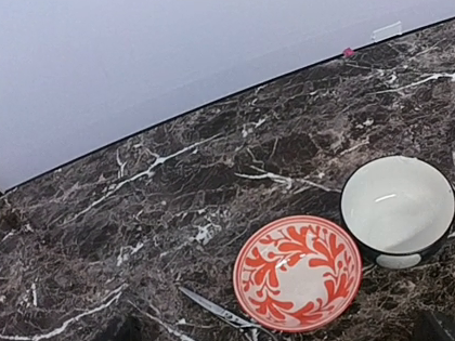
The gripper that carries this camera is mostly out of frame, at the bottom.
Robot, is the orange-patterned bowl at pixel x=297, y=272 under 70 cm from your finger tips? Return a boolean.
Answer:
True
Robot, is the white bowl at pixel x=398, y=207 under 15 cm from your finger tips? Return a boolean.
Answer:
False
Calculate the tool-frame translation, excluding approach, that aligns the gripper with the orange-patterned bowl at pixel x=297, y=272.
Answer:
Right by 2.2 cm, down by 17.5 cm
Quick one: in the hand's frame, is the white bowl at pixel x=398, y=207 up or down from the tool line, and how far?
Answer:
Down by 12.1 cm
